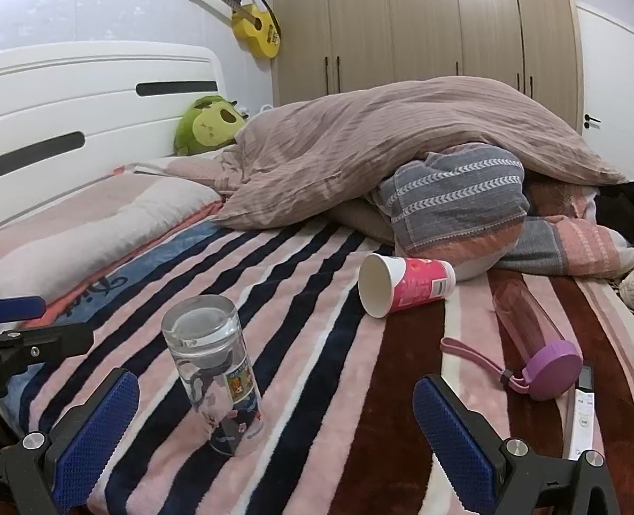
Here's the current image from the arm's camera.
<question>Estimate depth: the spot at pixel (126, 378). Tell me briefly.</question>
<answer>Roughly 3.6 inches from the viewpoint.</answer>
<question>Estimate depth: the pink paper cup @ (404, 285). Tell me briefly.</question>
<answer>Roughly 15.6 inches from the viewpoint.</answer>
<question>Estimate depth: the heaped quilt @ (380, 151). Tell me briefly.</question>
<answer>Roughly 23.5 inches from the viewpoint.</answer>
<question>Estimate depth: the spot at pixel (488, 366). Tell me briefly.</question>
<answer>Roughly 12.6 inches from the viewpoint.</answer>
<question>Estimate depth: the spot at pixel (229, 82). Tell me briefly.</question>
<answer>Roughly 66.2 inches from the viewpoint.</answer>
